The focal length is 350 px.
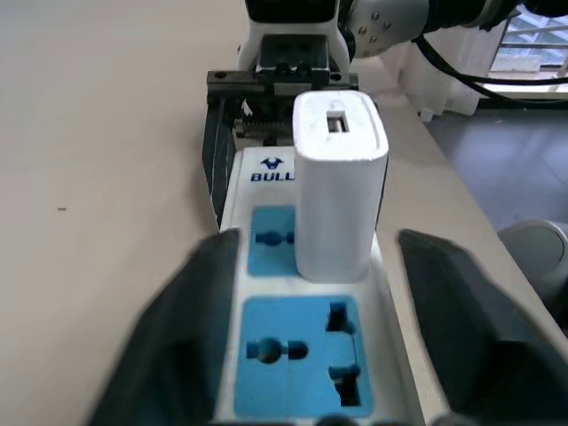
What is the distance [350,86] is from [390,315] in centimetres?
13.5

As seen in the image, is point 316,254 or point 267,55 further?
point 267,55

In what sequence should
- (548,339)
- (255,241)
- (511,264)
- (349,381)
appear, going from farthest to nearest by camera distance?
(511,264) → (255,241) → (349,381) → (548,339)

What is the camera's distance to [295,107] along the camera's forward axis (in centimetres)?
10.5

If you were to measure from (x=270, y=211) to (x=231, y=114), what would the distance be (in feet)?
0.266

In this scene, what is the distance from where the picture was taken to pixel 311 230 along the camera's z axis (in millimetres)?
98

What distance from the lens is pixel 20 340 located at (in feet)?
0.444

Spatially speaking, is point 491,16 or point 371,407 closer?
point 371,407

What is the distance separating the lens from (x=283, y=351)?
3.72 inches

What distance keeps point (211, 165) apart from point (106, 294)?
0.076 m

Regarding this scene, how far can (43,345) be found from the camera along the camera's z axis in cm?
13.4

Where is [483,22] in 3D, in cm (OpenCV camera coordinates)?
(14.8, -14.4, 25.7)

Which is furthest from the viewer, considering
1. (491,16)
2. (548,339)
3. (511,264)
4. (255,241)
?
(491,16)

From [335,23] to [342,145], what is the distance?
0.127 m

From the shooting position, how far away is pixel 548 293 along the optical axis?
1.006ft

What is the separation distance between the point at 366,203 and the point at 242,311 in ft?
0.159

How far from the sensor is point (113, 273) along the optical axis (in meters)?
0.161

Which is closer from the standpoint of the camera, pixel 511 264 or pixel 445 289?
pixel 445 289

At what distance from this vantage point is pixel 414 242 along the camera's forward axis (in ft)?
0.324

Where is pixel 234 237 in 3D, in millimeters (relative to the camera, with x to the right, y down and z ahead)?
(-15, 7, 107)

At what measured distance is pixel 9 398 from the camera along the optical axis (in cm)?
12.0

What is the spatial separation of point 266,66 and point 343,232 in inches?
4.68

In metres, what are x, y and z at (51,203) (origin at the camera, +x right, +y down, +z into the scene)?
(-0.130, -0.006, 0.193)
